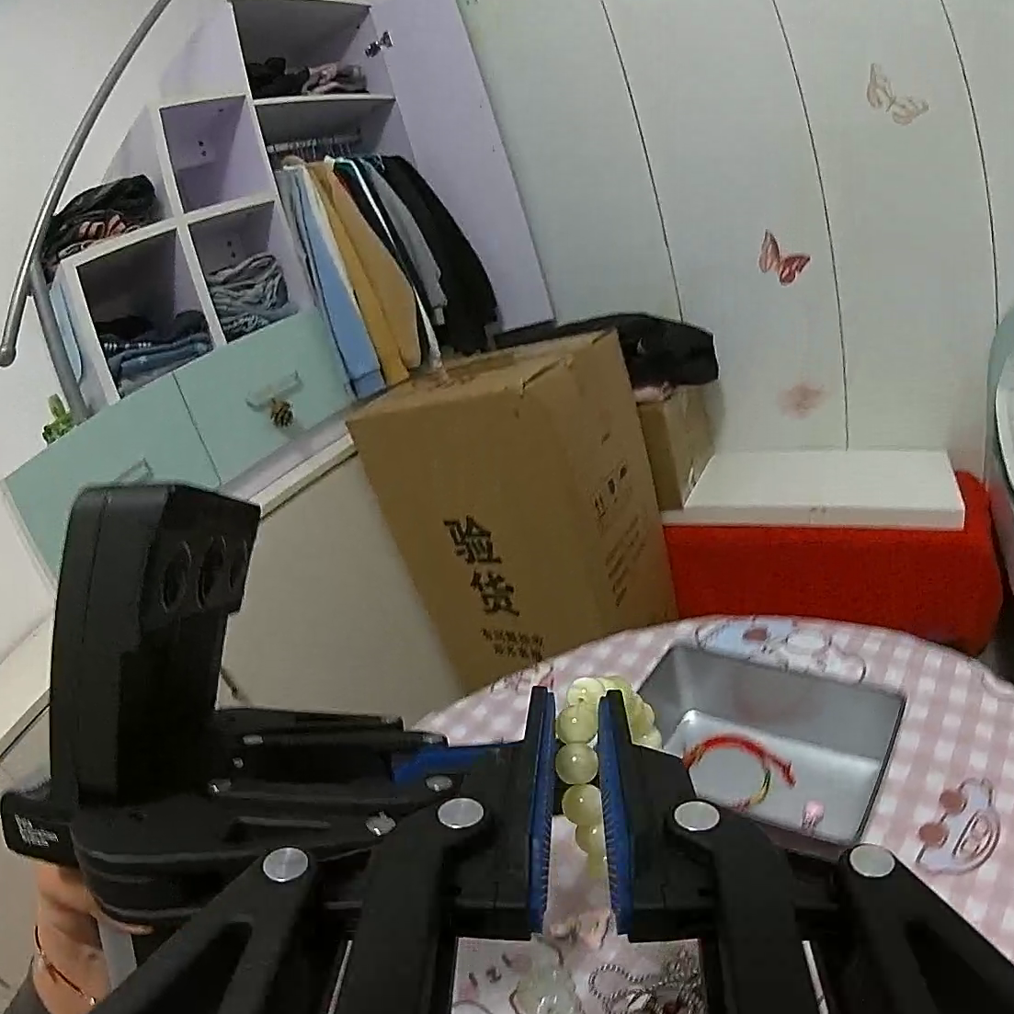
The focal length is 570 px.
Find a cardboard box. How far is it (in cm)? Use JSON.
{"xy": [519, 500], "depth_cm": 91.1}
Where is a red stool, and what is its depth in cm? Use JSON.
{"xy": [823, 555], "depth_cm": 110.1}
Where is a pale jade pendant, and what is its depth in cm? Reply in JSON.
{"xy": [552, 992], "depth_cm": 22.8}
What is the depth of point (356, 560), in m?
1.07
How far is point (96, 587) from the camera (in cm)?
9.2
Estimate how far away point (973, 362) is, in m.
1.01
